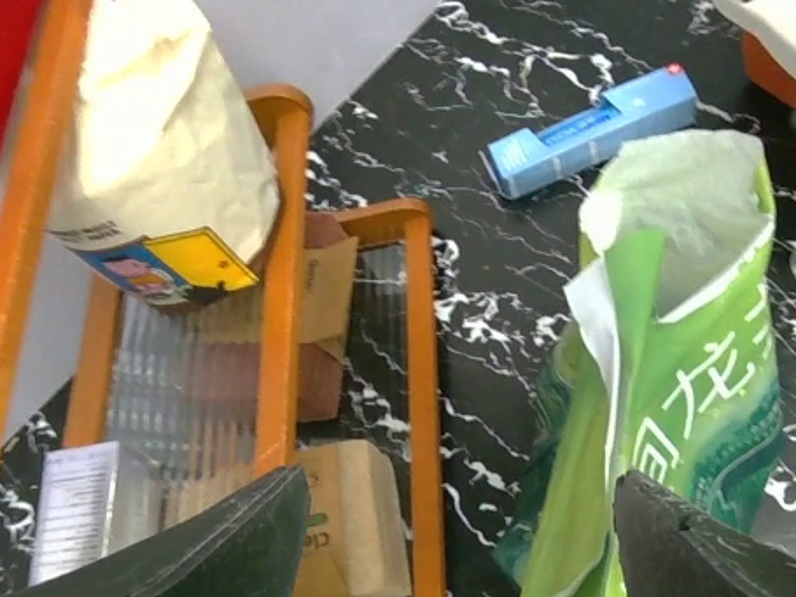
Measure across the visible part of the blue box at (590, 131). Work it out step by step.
Real size ≈ 16.7 cm
Edge pixels: (490, 174), (693, 88)
Size in the image = √((693 - 490)² + (174 - 88)²) = 220 px
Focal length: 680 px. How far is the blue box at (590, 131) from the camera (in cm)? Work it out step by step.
Depth = focal length · real size / size in the image = 680 · 16.7 / 220 = 51.6 cm
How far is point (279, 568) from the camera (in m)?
0.13
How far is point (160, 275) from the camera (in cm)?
36.4
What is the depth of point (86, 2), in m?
0.31
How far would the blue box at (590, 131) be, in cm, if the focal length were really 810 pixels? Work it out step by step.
Depth = focal length · real size / size in the image = 810 · 16.7 / 220 = 61.5 cm
